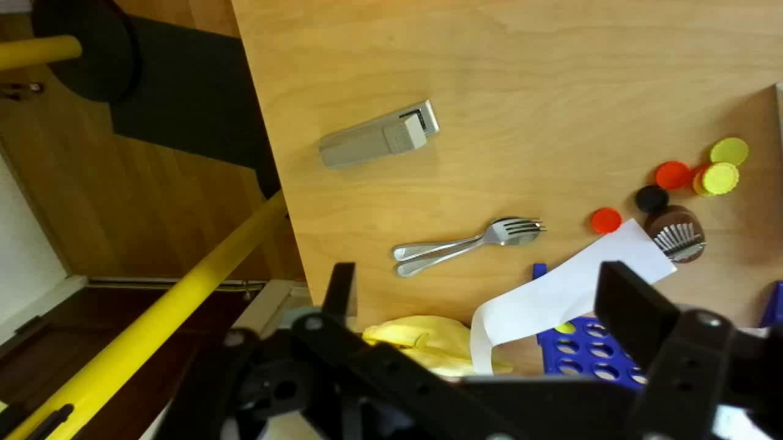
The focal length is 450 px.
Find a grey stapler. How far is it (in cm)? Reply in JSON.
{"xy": [373, 137], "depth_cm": 48.8}
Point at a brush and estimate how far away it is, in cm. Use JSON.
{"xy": [676, 235], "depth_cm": 48.1}
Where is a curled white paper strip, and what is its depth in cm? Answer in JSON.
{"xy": [569, 286], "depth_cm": 52.6}
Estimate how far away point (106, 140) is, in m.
1.598
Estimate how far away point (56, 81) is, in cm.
153.5
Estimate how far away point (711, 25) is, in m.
0.405
